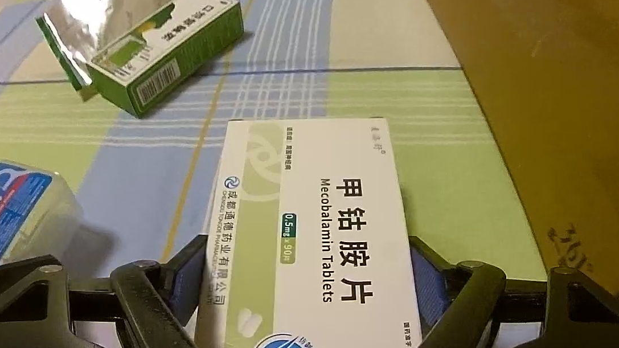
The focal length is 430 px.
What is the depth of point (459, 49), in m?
0.29
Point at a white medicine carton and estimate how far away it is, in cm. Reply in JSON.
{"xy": [309, 268], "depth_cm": 12.3}
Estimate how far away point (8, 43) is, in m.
0.37
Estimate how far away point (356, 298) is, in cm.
11.5
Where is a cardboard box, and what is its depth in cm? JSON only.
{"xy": [607, 39], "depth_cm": 11.8}
